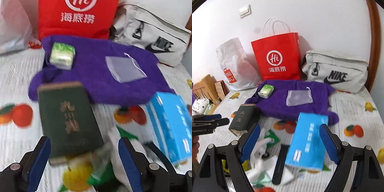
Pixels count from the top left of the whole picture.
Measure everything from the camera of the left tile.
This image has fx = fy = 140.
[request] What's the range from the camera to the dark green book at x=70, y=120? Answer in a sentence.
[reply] The depth of the dark green book at x=70, y=120 is 0.19 m.
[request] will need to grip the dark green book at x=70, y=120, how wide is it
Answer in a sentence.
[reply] The width across the dark green book at x=70, y=120 works out to 0.08 m.
